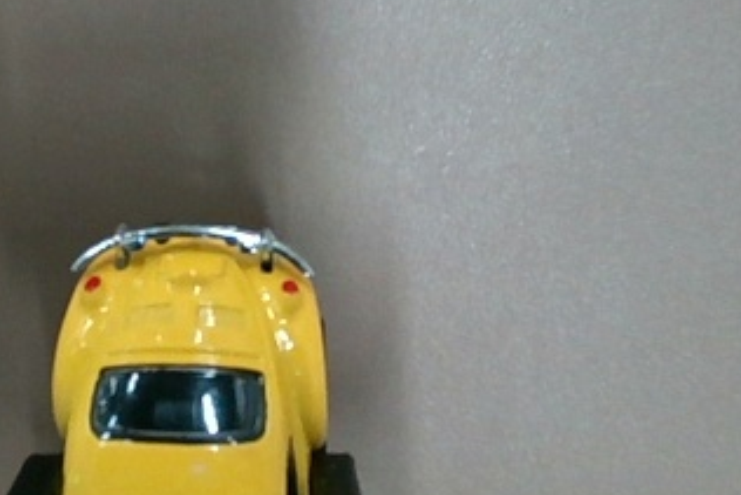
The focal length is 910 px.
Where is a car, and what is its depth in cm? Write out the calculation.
Pixel: (186, 385)
Opposite edges: (64, 469), (308, 469)
Span in the image = 308 - 64 = 244 px
Real span ≈ 3.7 cm
Distance = focal length × real span / span in the image = 910 × 3.7 / 244 = 13.8 cm
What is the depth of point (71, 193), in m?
0.18
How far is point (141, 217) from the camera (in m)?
0.18
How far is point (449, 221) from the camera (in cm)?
18.3
